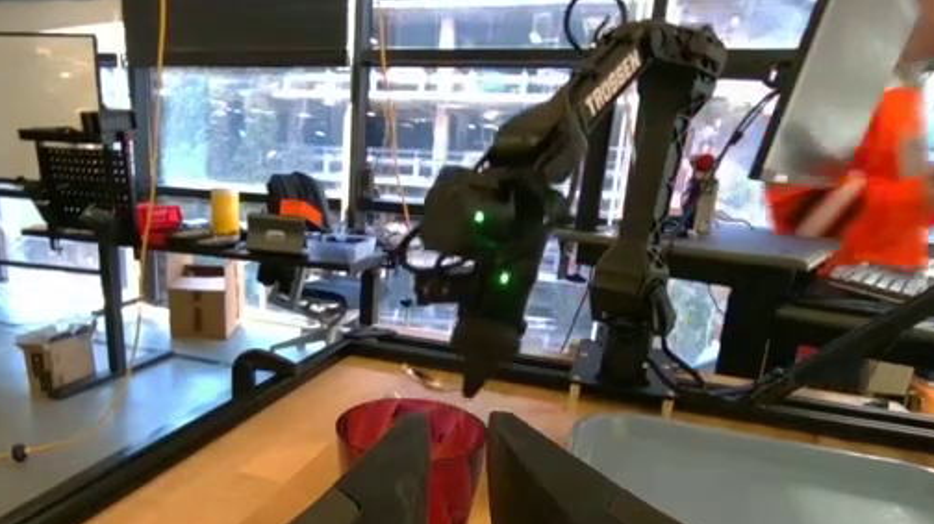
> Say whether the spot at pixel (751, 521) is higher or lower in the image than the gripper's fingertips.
lower
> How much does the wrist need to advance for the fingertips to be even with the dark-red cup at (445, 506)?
18.9 cm
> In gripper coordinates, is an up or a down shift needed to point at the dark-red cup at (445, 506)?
down
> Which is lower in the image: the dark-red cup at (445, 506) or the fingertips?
the dark-red cup at (445, 506)
